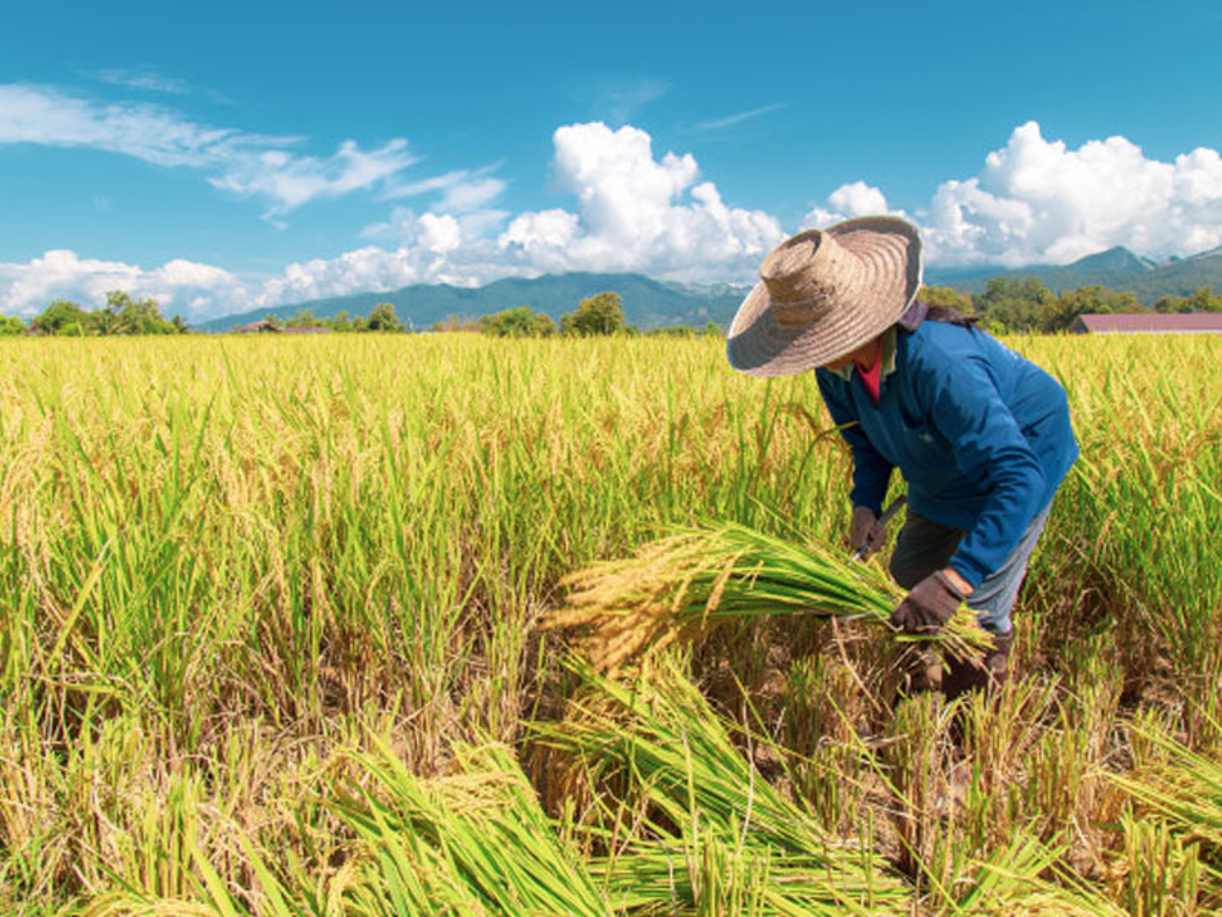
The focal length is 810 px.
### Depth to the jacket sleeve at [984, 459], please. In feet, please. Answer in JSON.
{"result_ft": 5.8}

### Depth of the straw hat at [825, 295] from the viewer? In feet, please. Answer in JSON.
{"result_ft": 5.8}

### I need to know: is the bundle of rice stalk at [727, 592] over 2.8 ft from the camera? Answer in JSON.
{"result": true}

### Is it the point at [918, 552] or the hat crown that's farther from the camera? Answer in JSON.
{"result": "point at [918, 552]"}

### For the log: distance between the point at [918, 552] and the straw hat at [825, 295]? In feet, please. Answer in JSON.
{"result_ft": 2.8}

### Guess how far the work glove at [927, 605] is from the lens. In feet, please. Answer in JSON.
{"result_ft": 5.5}

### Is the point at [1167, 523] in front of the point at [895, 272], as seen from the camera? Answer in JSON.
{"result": false}

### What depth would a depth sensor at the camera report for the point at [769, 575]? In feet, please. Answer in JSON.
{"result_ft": 5.7}

